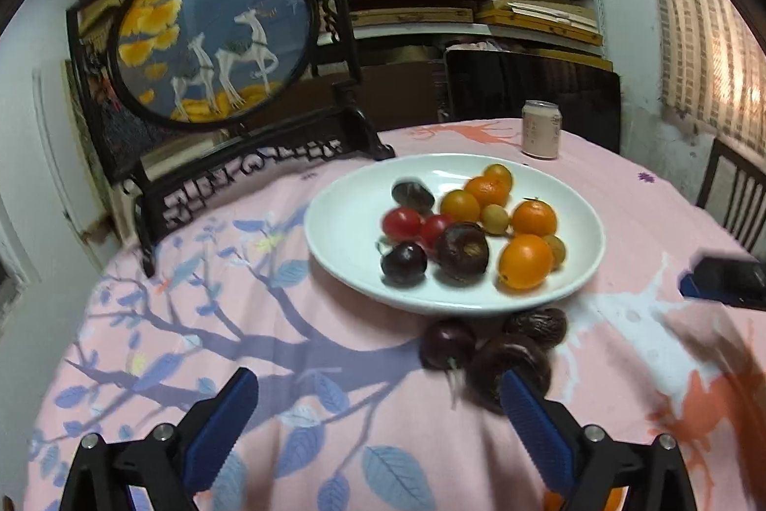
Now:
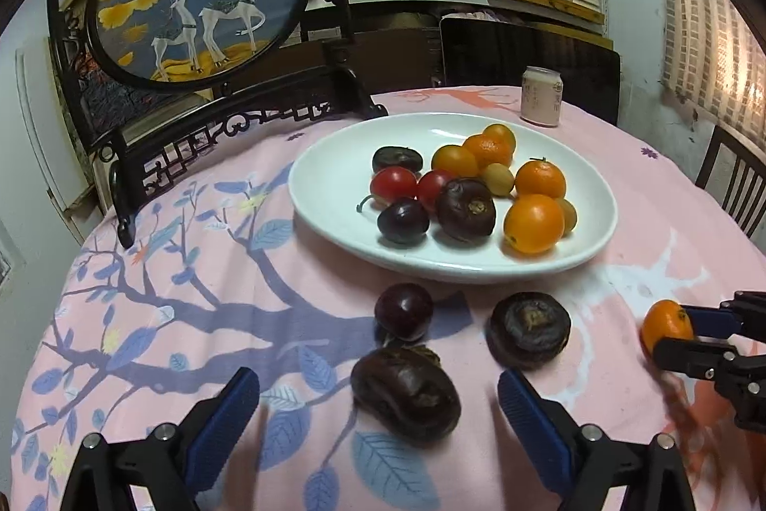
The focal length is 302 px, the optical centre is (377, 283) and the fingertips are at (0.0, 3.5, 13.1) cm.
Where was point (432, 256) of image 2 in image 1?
[430, 295]
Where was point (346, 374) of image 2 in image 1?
[358, 399]
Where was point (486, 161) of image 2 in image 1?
[485, 202]
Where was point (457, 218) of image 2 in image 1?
[453, 260]
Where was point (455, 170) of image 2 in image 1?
[456, 213]
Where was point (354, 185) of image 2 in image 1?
[363, 226]
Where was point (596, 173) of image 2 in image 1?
[587, 206]
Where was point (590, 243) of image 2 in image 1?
[578, 275]
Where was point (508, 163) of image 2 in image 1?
[504, 203]
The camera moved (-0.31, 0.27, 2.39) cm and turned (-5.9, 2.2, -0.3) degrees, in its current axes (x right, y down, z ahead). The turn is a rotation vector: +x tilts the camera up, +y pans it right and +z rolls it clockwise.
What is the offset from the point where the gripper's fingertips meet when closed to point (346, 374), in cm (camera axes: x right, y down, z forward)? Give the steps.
In image 1: (358, 399)
Lens distortion: too large to triangulate
Depth ≈ 13.8 cm
Right of the camera ≈ -1.5 cm
Down from the camera ≈ 4.3 cm
From the fingertips = (right, down, depth) - fingertips = (-1.5, 4.3, 13.8) - (0.0, 3.5, 13.1) = (-1.5, 0.8, 0.7) cm
Is that point where the fingertips would close? maybe
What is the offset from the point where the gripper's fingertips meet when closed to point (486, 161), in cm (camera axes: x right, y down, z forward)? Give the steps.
In image 1: (485, 202)
Lens distortion: too large to triangulate
Depth ≈ 21.9 cm
Right of the camera ≈ 8.8 cm
Down from the camera ≈ -9.9 cm
From the fingertips = (right, down, depth) - fingertips = (8.8, -9.9, 21.9) - (0.0, 3.5, 13.1) = (8.8, -13.4, 8.8) cm
Is that point where the fingertips would close? no
